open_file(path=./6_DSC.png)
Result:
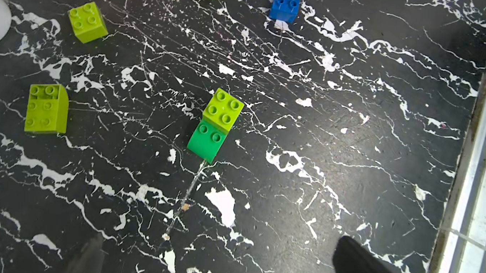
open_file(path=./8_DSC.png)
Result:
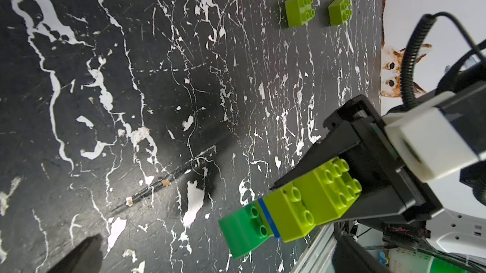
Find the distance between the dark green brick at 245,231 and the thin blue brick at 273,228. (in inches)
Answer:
The dark green brick at 245,231 and the thin blue brick at 273,228 sit about 0.9 inches from each other.
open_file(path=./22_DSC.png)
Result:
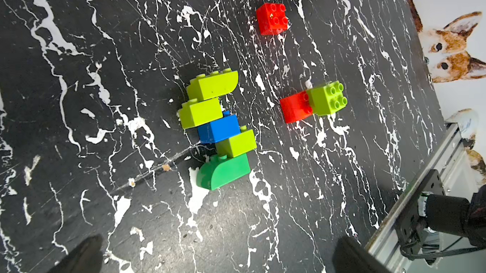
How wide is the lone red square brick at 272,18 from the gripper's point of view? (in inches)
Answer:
The lone red square brick at 272,18 is approximately 1.4 inches in width.
